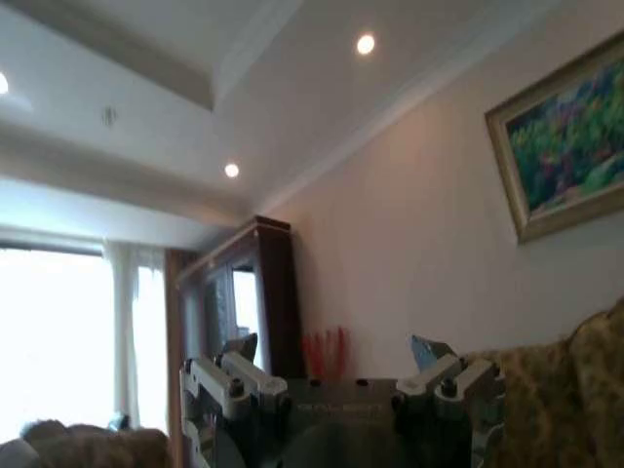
[INFO] distance camera to the spot at pixel (x=212, y=291): 3.28 m
[INFO] depth reading for the spot at pixel (x=270, y=215): 3.46 m
[INFO] estimated 3D distance, the spot at pixel (x=165, y=82) to the spot at pixel (x=73, y=355): 2.41 m
